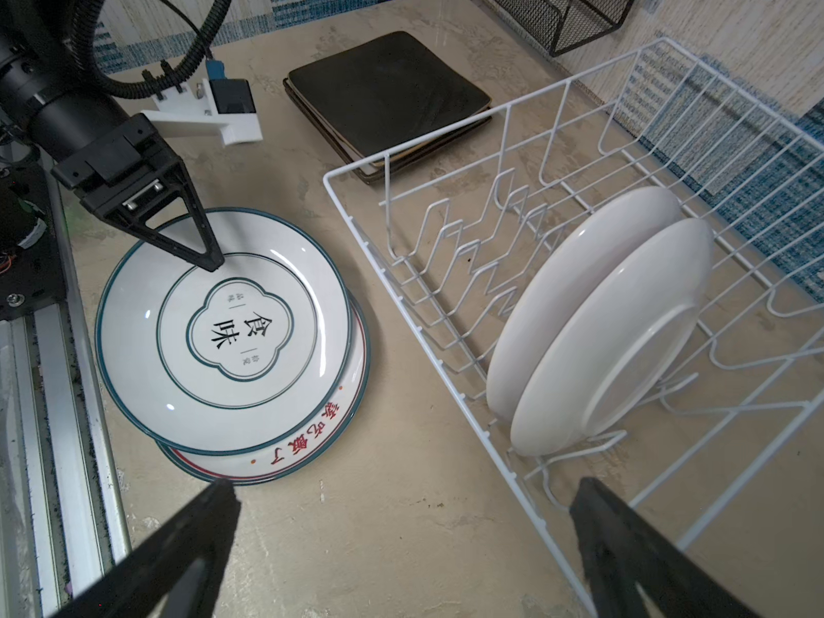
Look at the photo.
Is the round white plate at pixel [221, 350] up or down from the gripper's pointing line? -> down
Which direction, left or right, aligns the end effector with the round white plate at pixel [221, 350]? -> left
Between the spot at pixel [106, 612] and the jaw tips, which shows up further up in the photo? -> the jaw tips
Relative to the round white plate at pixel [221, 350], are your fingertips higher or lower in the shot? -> lower
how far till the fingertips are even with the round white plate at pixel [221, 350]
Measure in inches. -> 8.5 inches
